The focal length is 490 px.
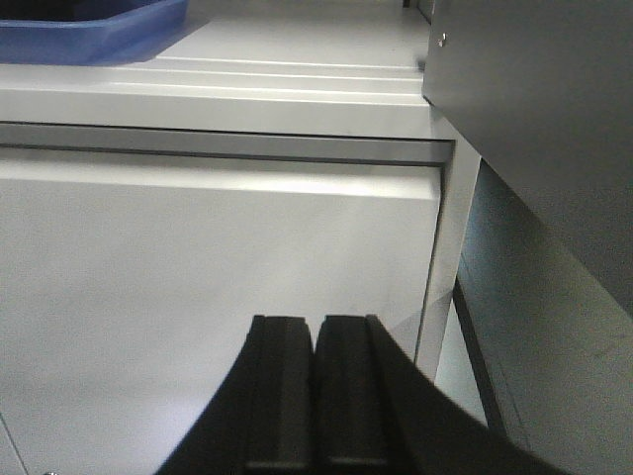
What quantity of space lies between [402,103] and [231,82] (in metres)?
0.120

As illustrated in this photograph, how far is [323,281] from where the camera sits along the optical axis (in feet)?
1.287

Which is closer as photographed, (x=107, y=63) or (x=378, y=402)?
(x=378, y=402)

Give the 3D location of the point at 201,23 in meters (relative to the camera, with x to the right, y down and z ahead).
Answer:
(-0.122, -0.214, 0.531)

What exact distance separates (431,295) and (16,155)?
1.093 ft

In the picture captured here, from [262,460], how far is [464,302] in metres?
0.334

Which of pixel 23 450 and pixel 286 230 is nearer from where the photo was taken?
pixel 286 230

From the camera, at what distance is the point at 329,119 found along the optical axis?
0.328 m

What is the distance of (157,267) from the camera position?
0.397 metres

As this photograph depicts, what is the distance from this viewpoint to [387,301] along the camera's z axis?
1.310ft

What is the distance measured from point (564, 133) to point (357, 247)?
21.7 cm

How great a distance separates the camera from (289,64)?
39.2 centimetres

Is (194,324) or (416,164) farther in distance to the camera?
(194,324)

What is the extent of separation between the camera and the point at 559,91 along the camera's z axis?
17.3 centimetres

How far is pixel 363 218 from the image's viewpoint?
36.3 cm

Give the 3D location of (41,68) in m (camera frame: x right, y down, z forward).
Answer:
(-0.196, -0.109, 0.353)

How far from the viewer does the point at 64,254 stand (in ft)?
1.302
